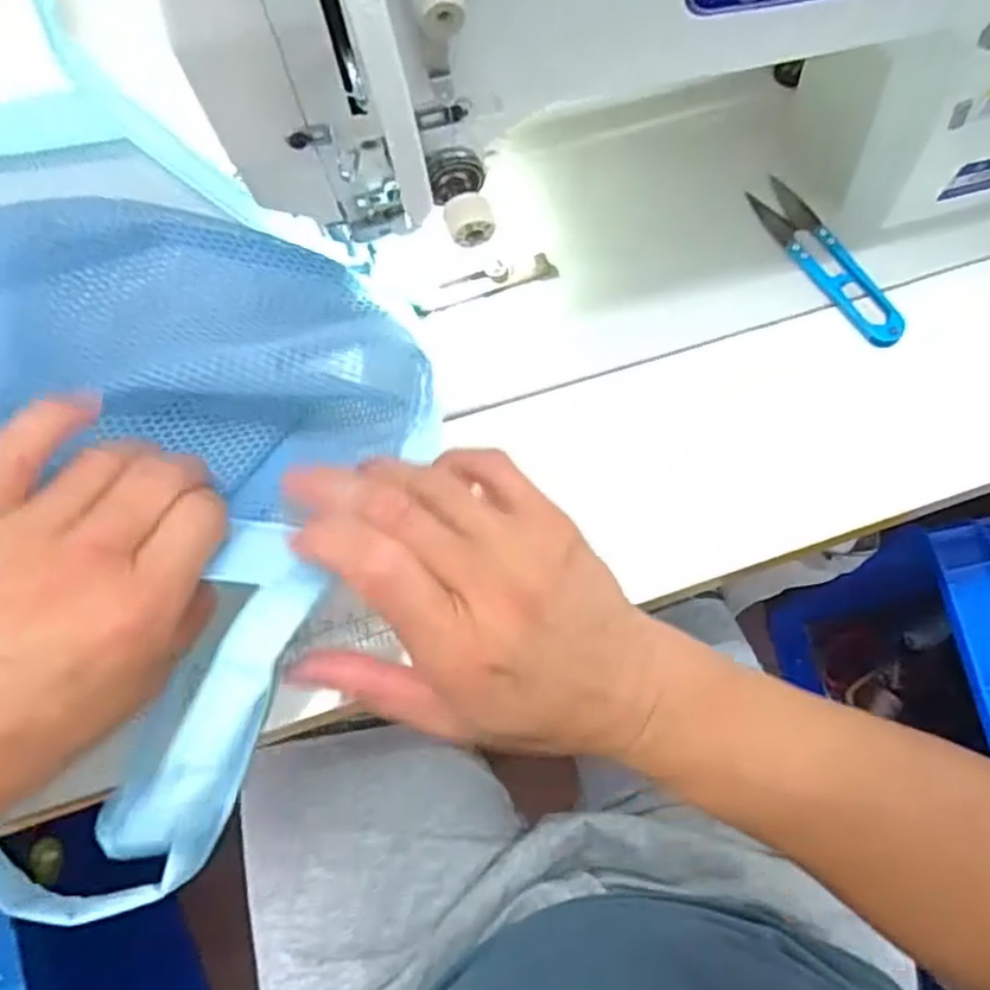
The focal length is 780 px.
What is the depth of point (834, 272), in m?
0.438
